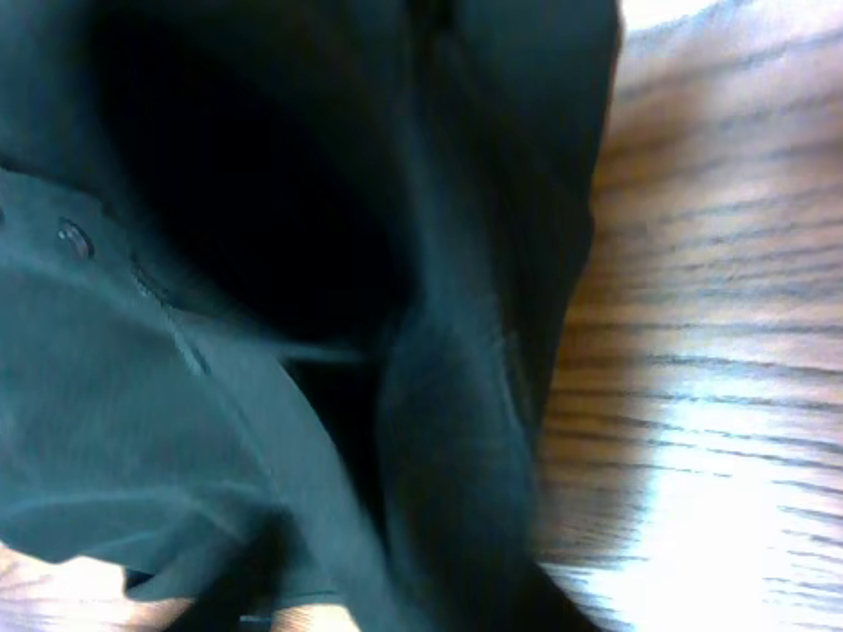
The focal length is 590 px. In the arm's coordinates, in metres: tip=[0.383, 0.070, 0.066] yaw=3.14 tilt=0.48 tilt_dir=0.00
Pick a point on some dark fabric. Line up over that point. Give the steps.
Dark fabric: pixel (275, 179)
Spot straight below the gripper: (513, 351)
Offset right in the picture ≈ -0.055 m
Offset up in the picture ≈ 0.044 m
Picture right, in the arm's axes = (cos(yaw), sin(yaw)) = (cos(3.14), sin(3.14)) = (-1.000, 0.002)
Picture up, in the arm's axes = (-sin(yaw), cos(yaw)) = (-0.002, -1.000)
Move = offset right · picture right + offset up · picture up = -0.055 · (-1.000, 0.002) + 0.044 · (-0.002, -1.000) = (0.055, -0.044) m
Goal = tip + move = (0.383, 0.070) + (0.055, -0.044) = (0.438, 0.026) m
Distance to move = √(0.055² + (-0.044)²) = 0.070 m
Lined up already (within 0.02 m)? 0.070 ≥ 0.02, so no
